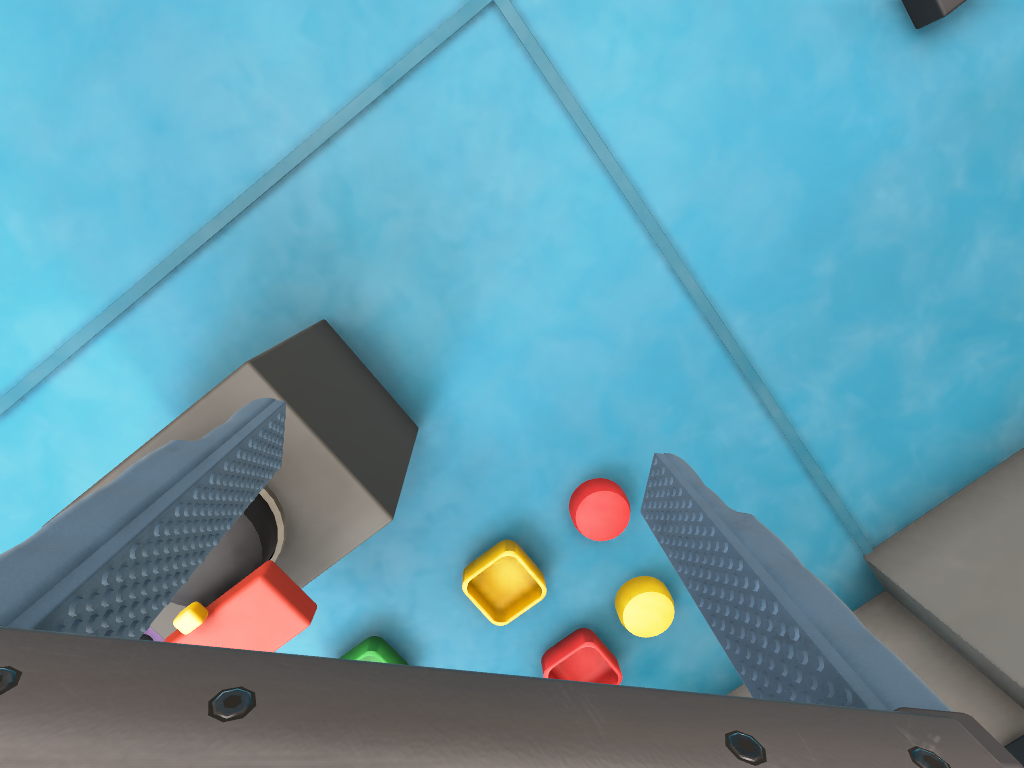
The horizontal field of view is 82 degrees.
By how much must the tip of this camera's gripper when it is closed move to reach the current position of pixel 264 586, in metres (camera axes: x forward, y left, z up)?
(0.025, 0.084, -0.054)

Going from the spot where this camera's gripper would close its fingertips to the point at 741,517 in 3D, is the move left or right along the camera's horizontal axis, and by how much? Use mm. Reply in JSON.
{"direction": "right", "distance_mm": 79}

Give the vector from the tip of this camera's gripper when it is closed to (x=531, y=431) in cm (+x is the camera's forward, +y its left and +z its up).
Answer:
(21.7, -2.8, -0.8)

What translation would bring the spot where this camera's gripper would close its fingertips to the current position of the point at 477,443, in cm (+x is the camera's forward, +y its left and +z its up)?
(21.6, 1.1, -1.7)

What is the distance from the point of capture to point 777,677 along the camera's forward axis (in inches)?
4.76

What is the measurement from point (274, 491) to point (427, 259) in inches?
7.25

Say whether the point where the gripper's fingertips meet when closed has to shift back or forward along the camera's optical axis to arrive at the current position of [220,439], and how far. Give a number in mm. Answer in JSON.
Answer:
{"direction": "back", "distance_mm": 51}

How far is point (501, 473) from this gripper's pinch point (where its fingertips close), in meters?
0.227

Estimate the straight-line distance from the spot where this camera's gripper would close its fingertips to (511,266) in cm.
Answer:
21.5

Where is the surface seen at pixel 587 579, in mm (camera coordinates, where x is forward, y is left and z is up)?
(456, -59, -152)

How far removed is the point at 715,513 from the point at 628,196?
272mm

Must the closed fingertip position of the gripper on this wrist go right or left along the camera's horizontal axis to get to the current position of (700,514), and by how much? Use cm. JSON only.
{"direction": "right", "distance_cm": 6.8}

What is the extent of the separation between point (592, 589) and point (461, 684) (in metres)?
0.413

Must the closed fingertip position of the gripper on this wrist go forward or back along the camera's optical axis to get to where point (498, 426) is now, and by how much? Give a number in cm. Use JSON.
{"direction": "forward", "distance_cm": 21.4}

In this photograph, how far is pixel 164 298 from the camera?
0.384 metres

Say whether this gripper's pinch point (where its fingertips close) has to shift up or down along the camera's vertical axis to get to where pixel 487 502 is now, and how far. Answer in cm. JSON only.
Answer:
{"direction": "down", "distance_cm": 6.2}

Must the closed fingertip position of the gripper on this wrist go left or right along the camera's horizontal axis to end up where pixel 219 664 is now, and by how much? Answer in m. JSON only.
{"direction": "left", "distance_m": 0.020}

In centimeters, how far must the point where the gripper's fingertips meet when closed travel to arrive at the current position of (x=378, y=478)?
10.8

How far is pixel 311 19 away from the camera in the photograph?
0.350 meters

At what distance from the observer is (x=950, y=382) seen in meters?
0.435
